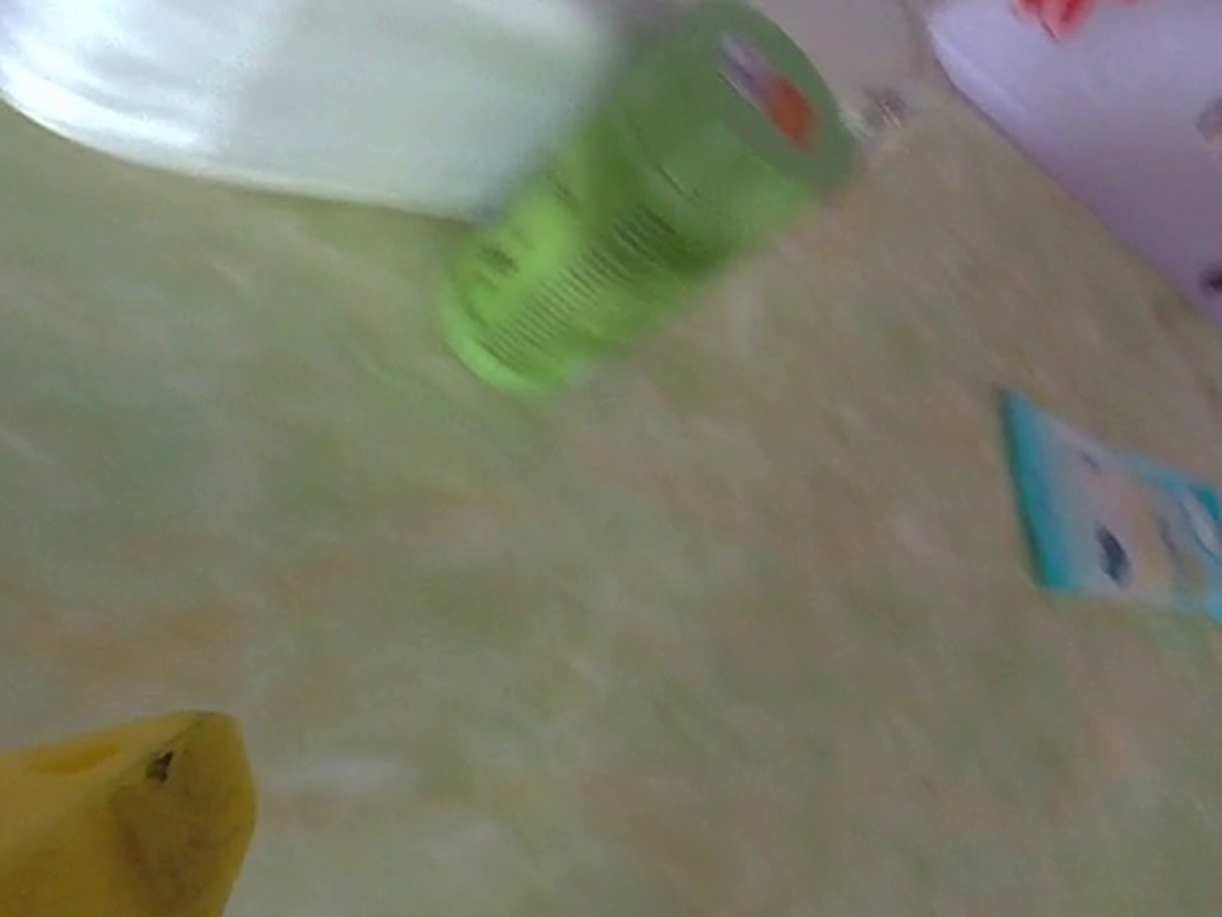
Prompt: What's the biggest dimension of the green bottle?
Response: Probably 113mm.

Prompt: I'm curious how wide the green bottle is.
Response: About 43mm across.

Prompt: How far into the scene is the green bottle, counting from the camera?
Response: It's about 202mm away.

